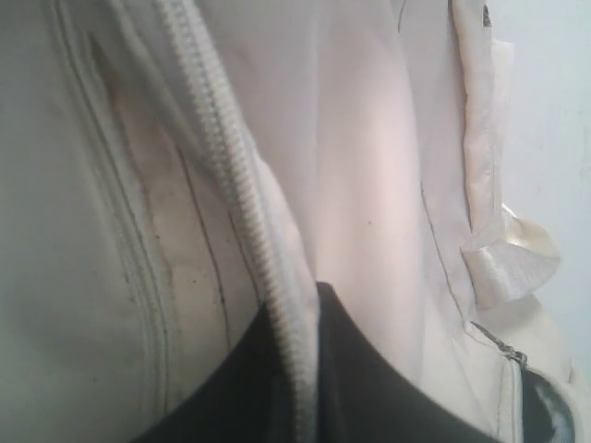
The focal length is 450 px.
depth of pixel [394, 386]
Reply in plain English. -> About 2.9 in from the camera.
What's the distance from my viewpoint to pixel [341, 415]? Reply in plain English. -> 2.6 in.
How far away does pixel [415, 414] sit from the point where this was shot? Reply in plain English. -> Close to 2.5 in.
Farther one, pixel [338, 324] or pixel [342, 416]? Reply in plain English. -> Pixel [338, 324] is more distant.
